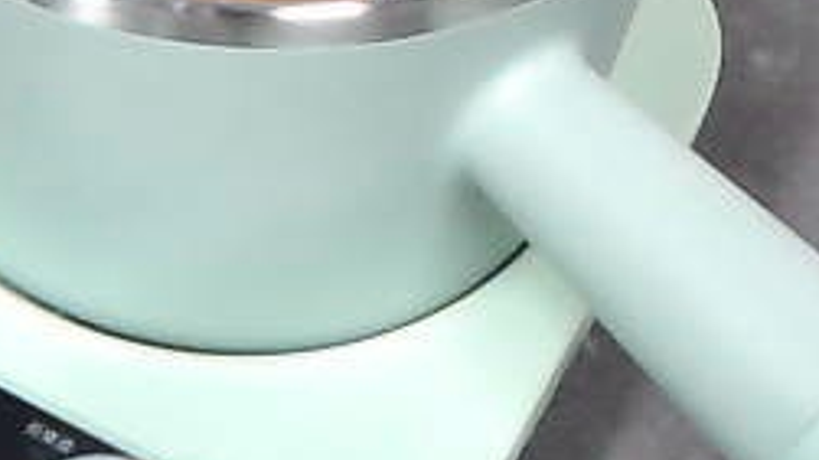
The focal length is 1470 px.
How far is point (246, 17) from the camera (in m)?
0.217
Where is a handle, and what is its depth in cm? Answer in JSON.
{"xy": [814, 389], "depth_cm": 20.6}
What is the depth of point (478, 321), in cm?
29.4
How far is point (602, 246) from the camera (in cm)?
23.0
